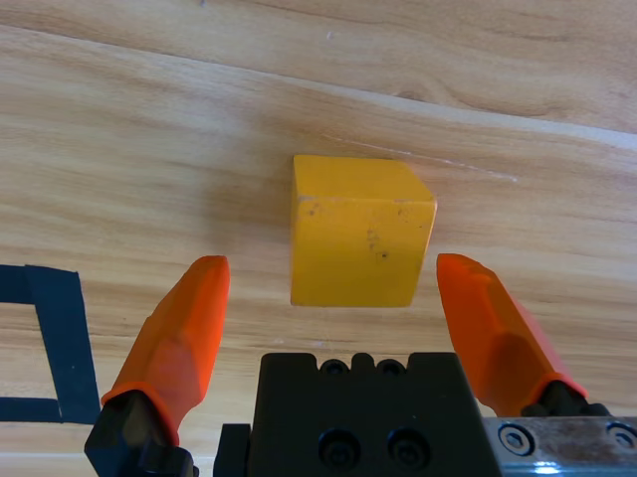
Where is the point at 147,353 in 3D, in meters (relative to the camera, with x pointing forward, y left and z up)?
(0.093, 0.041, -0.026)

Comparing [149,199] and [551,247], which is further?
[551,247]

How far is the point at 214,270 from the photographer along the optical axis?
0.126 m

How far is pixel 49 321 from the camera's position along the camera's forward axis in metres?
0.170

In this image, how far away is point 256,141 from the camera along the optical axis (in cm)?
13.6

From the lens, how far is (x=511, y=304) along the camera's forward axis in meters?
0.110

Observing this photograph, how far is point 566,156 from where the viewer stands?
14.7 cm

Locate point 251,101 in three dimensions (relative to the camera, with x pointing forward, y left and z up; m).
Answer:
(0.129, 0.022, 0.048)

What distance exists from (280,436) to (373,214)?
0.208 feet

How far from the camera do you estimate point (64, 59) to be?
11.8 cm

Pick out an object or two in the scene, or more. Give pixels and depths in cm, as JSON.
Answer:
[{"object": "yellow cube", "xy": [358, 232], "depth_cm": 11.1}]

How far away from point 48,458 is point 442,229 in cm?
25.0

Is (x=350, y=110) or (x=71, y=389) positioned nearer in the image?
(x=350, y=110)

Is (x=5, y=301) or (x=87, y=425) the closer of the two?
(x=5, y=301)

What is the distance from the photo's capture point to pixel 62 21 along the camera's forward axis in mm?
113

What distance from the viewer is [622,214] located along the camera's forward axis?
0.163m

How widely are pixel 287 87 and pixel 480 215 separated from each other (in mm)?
91

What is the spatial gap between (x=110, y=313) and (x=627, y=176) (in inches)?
8.77
